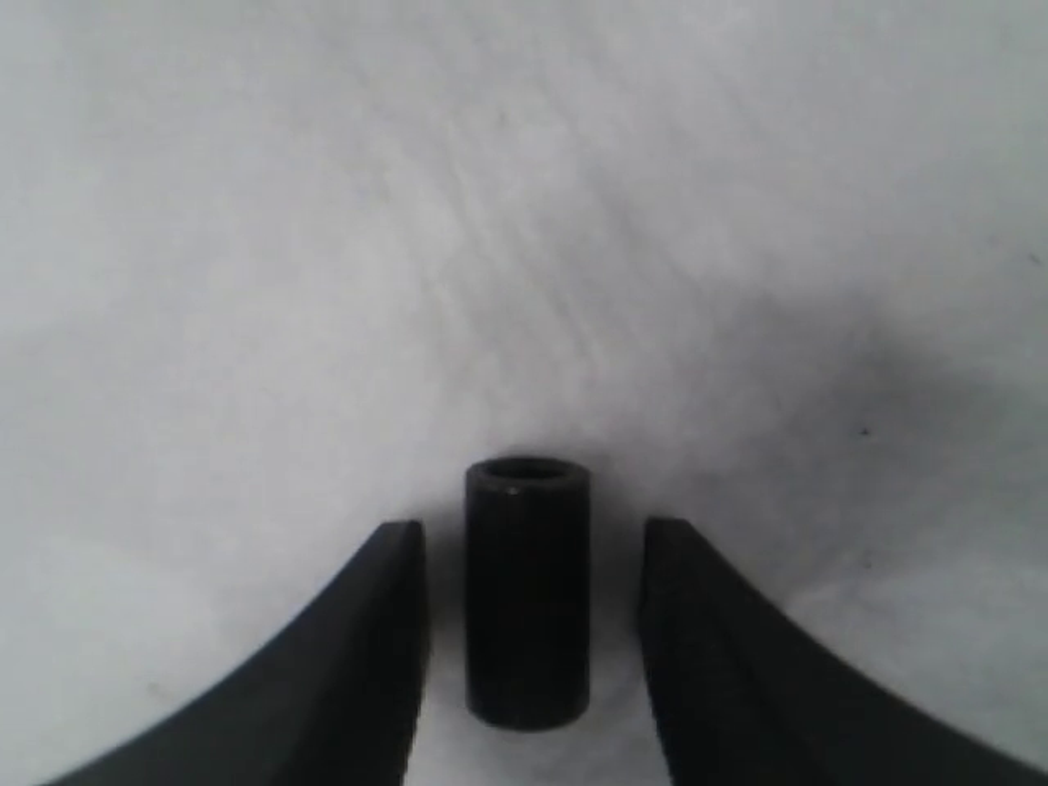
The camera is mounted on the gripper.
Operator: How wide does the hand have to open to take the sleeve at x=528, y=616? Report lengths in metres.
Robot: Roughly 0.017 metres.
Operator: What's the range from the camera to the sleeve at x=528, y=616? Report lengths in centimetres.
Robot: 11.0 centimetres or so.
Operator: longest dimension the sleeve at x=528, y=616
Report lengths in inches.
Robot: 1.5 inches or so.
